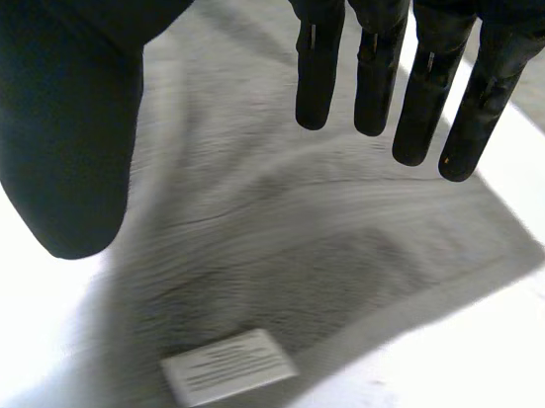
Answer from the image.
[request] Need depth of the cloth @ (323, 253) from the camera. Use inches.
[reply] About 9 inches.
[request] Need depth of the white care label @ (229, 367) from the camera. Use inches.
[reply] About 7 inches.
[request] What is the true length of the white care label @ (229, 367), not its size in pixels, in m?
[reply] About 0.05 meters.
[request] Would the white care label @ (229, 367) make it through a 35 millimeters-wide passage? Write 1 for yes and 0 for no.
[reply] 1
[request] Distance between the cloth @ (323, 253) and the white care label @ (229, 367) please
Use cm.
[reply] About 9 centimeters.
